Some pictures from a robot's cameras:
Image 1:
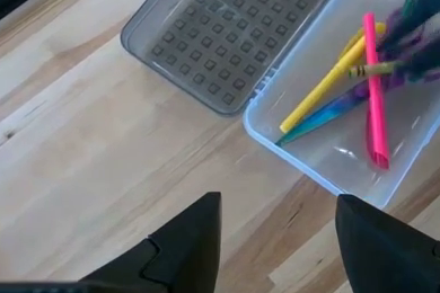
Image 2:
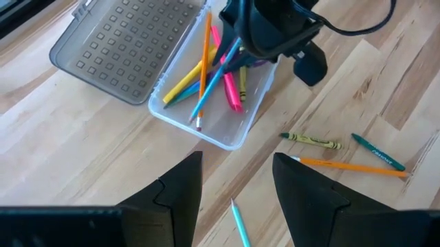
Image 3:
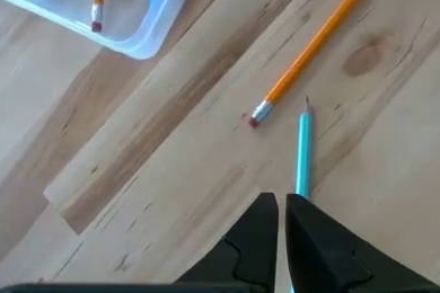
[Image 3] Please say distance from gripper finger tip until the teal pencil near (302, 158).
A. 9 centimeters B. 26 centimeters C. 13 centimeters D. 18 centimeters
C. 13 centimeters
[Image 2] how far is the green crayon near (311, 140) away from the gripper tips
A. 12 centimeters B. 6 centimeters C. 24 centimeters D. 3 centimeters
C. 24 centimeters
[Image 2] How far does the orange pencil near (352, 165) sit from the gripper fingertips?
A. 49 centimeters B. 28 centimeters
B. 28 centimeters
